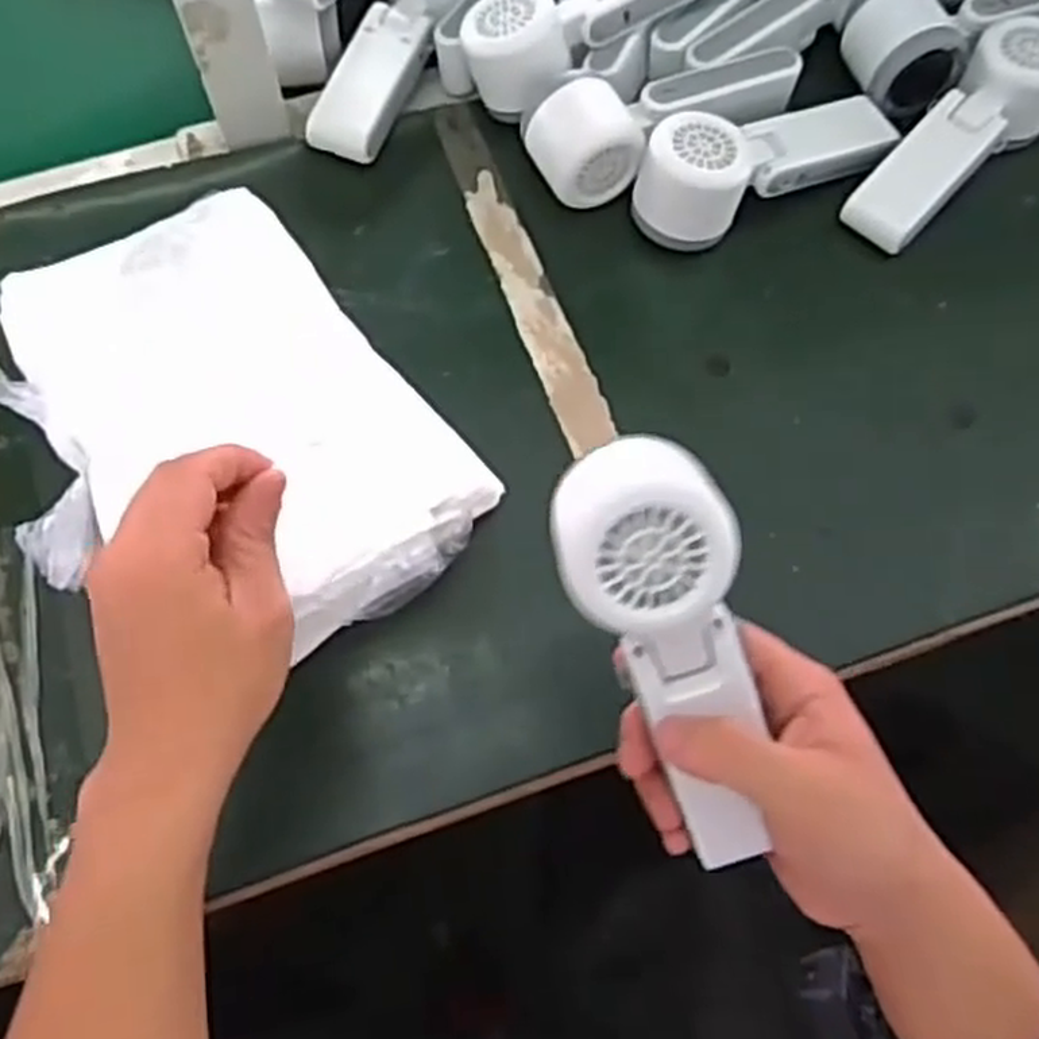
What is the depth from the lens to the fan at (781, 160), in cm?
57.7
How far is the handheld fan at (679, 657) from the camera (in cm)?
35.6
